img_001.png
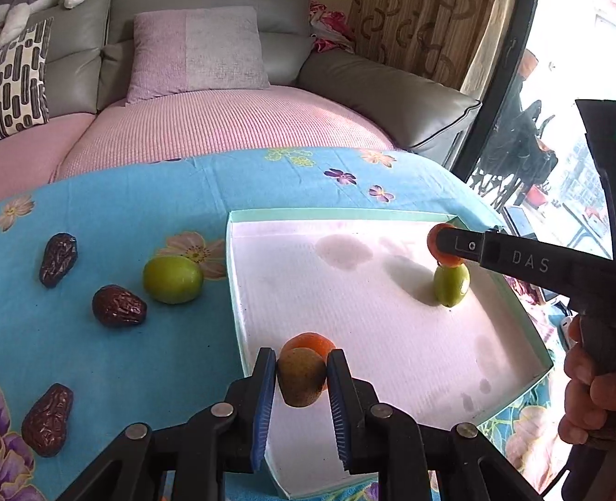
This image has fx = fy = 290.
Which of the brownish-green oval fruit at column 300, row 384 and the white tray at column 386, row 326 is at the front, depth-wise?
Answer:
the brownish-green oval fruit
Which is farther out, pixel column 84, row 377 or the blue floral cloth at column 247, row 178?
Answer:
the blue floral cloth at column 247, row 178
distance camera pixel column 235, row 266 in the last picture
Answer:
approximately 24.5 cm
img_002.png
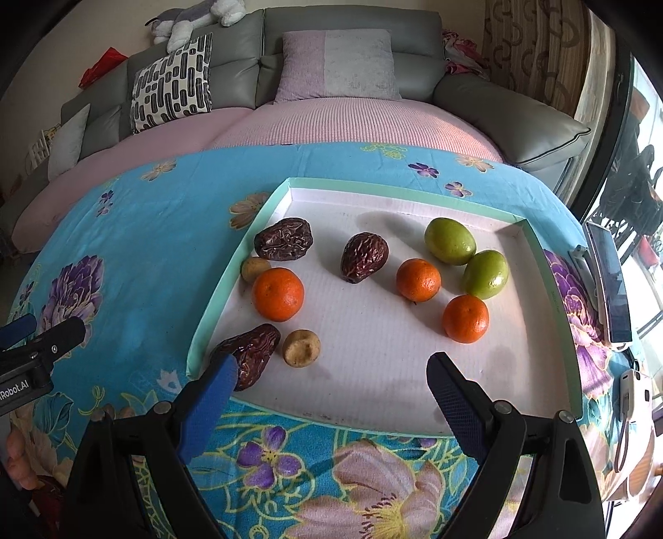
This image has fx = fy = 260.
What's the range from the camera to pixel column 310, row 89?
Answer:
approximately 62.6 cm
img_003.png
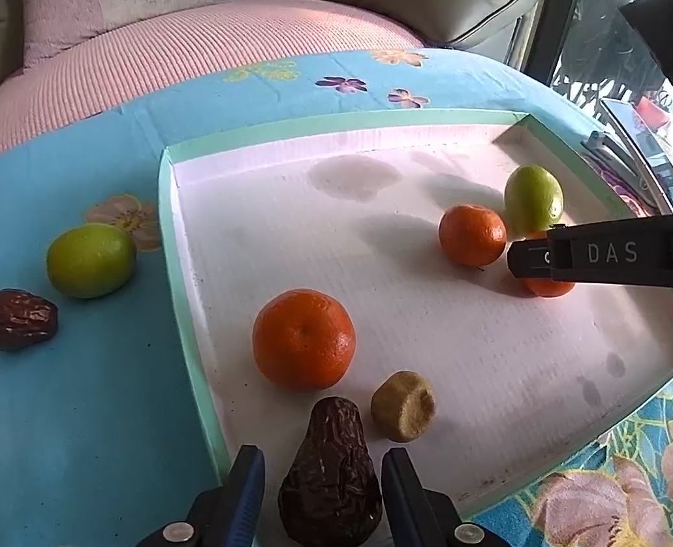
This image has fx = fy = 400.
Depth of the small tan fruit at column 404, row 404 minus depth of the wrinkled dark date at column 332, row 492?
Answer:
approximately 3.2 cm
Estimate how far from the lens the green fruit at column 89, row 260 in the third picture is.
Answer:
approximately 17.1 cm
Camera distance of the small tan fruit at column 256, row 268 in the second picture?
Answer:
approximately 19.6 cm
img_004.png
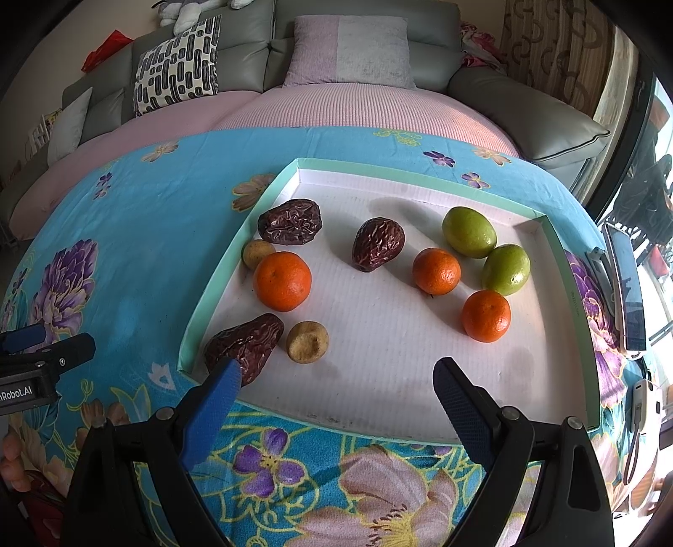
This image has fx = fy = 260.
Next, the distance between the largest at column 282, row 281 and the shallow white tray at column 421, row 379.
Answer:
approximately 10.7 cm
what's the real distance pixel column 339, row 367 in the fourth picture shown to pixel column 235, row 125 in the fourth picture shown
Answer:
approximately 53.0 cm
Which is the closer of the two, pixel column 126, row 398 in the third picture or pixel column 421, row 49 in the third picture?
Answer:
pixel column 126, row 398 in the third picture
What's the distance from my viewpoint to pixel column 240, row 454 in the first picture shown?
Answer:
approximately 5.7 cm
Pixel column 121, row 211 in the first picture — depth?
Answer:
approximately 27.4 cm
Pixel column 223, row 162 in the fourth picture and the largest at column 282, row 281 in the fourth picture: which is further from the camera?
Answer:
pixel column 223, row 162 in the fourth picture
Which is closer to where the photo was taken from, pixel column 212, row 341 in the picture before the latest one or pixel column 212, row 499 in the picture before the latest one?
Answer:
pixel column 212, row 499 in the picture before the latest one
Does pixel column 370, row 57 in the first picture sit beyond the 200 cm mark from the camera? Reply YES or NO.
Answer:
NO
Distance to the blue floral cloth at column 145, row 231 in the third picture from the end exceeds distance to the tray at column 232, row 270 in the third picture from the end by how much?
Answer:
approximately 7.9 cm
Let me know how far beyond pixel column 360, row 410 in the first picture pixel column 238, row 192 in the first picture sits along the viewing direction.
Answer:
approximately 25.8 cm
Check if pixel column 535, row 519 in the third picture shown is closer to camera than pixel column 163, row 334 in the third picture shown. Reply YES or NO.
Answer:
YES
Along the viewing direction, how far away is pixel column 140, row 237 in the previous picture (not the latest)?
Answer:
approximately 21.6 cm
